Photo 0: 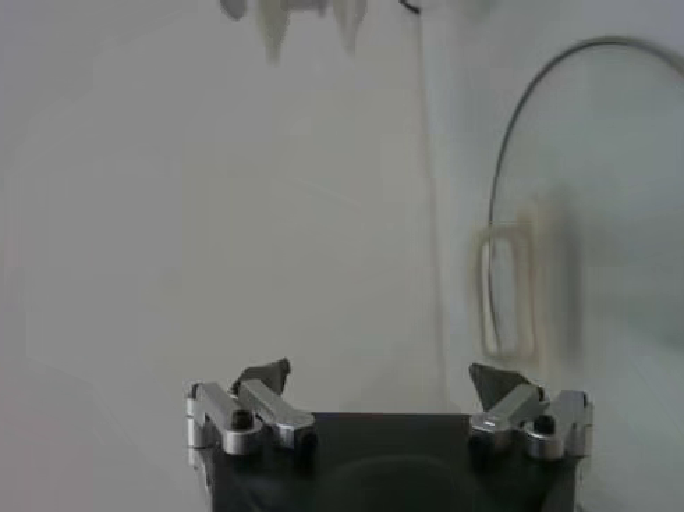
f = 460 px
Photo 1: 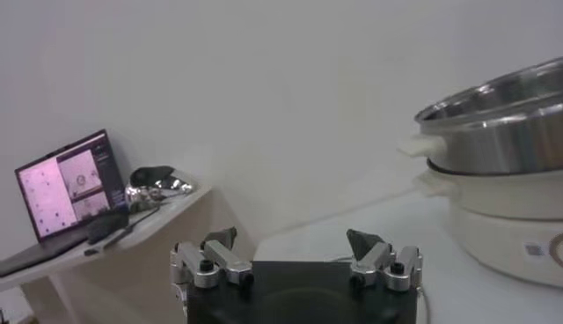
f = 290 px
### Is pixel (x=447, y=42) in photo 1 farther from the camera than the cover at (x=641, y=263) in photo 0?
Yep.

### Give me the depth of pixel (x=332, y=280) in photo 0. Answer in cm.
65.9

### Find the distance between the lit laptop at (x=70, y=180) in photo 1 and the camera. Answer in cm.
87.9

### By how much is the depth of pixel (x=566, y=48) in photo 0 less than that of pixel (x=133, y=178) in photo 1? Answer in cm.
51.5

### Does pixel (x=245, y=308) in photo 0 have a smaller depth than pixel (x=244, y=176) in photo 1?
Yep.

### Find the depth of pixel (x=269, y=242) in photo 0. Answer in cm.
65.6

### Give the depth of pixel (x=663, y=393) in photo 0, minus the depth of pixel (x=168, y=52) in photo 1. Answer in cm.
-55.8

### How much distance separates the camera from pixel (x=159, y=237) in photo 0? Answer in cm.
65.5

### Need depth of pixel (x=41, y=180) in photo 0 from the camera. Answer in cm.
64.8

